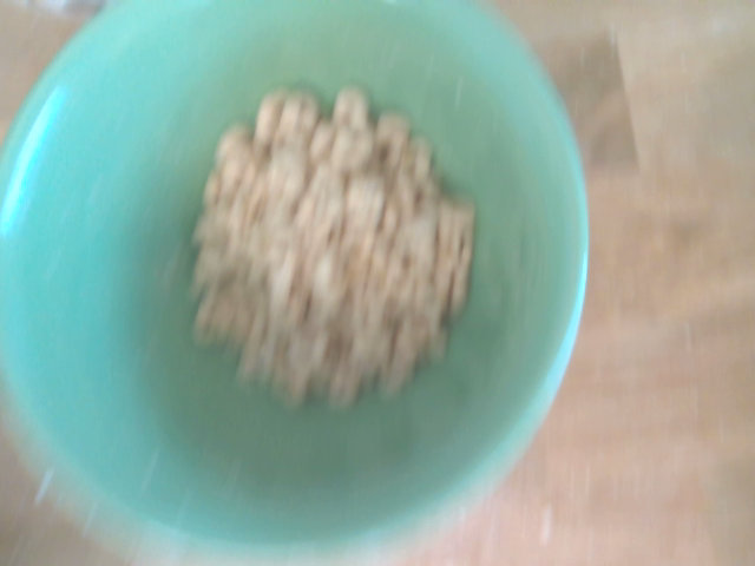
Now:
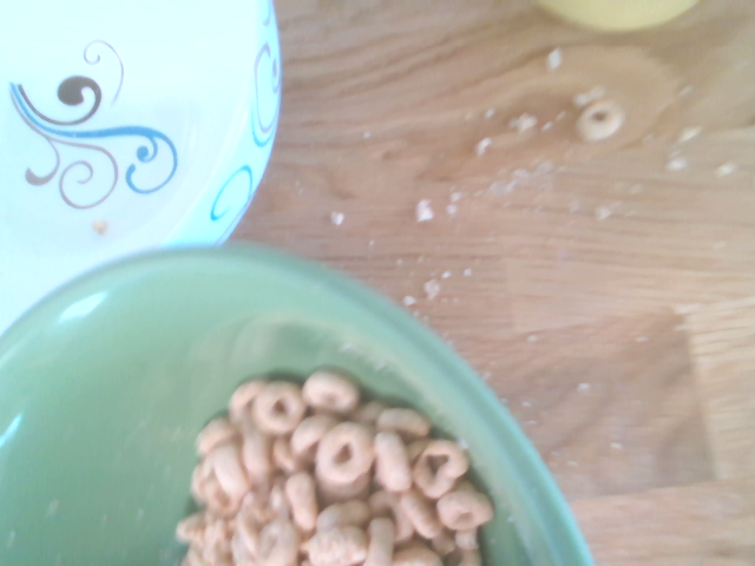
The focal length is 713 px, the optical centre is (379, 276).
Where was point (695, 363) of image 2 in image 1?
[622, 69]
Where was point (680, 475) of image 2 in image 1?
[609, 159]
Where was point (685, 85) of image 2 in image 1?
out of view
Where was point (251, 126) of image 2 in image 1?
out of view
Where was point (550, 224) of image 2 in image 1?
out of view
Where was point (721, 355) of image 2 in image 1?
[644, 67]
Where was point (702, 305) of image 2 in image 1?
[630, 30]
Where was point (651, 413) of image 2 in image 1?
[588, 112]
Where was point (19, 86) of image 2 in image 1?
out of view
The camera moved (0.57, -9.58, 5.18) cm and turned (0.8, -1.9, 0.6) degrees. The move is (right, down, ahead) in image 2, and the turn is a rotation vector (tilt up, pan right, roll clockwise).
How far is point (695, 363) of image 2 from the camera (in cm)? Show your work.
Match in image 1: (622, 69)
Lens distortion: small
Corrected for the turn = (622, 69) rotated by (-0.8, 1.9, -0.6) degrees = (646, 75)
Disparity in y = 75 - 363 = -288 px
Pixels from centre = 75 - 276 = -201 px
Depth = (focal length · move down - pixels from centre · move ahead) / disparity = (713 · (-9.58) - (-201) · 5.18) / (-288) = (-6830.54 - (-1041.18)) / (-288) = -5789.36 / (-288) = 20.1 cm
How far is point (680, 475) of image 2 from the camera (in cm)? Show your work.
Match in image 1: (609, 159)
Lens distortion: small
Corrected for the turn = (609, 159) rotated by (-0.8, 1.9, -0.6) degrees = (634, 165)
Disparity in y = 165 - 475 = -310 px
Pixels from centre = 165 - 276 = -111 px
Depth = (focal length · move down - pixels from centre · move ahead) / disparity = (713 · (-9.58) - (-111) · 5.18) / (-310) = (-6830.54 - (-574.98)) / (-310) = -6255.56 / (-310) = 20.2 cm
